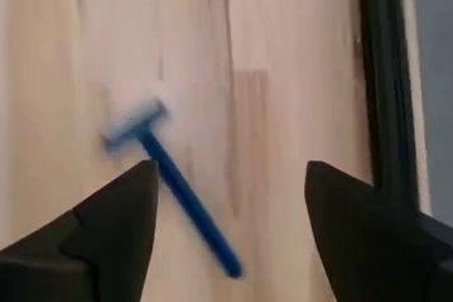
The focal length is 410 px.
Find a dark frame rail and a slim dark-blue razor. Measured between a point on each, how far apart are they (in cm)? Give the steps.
Dark frame rail: at (382, 42), depth ≈ 27.4 cm
Slim dark-blue razor: at (173, 187), depth ≈ 24.5 cm
Difference in the image plane ≈ 16.7 cm
Depth difference = 27.4 − 24.5 = 2.9 cm
Distance = √(difference in the image plane² + depth difference²) = √(16.7² + 2.9²) = 16.9 cm
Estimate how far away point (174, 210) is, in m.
0.246
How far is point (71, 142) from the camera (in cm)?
23.4
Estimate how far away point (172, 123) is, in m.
0.249
